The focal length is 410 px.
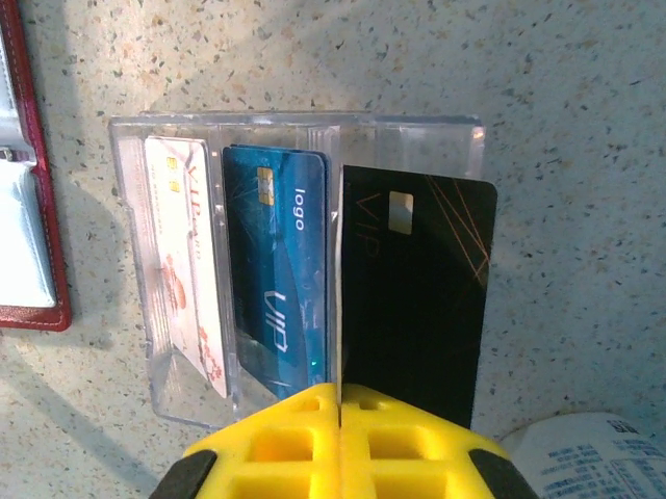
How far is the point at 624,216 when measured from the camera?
0.502ft

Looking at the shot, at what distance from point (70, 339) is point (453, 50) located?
0.21 m

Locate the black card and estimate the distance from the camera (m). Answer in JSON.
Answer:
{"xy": [416, 301], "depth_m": 0.099}

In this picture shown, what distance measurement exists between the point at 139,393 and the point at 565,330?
7.82 inches

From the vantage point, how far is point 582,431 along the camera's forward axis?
0.17 meters

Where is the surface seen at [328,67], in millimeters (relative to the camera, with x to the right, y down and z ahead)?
(-2, -67, 147)

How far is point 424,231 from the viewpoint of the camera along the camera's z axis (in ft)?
0.31

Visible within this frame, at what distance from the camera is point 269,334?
133 millimetres

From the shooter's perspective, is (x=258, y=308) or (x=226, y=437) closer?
(x=226, y=437)

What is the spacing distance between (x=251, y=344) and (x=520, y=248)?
0.359 feet

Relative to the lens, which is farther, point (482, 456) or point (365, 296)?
point (365, 296)

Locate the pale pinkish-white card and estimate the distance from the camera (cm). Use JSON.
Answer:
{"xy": [188, 270], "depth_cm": 14.0}

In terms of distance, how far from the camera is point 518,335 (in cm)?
17.2

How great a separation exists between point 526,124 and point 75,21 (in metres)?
0.17

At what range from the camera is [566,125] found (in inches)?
5.72

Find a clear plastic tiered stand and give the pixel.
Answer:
(303,119)

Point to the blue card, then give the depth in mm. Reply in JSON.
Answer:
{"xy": [282, 282], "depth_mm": 123}

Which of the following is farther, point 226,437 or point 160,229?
point 160,229

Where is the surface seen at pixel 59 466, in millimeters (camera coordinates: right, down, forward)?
(-150, 116, 219)

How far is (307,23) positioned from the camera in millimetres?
143

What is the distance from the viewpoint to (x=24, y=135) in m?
0.16
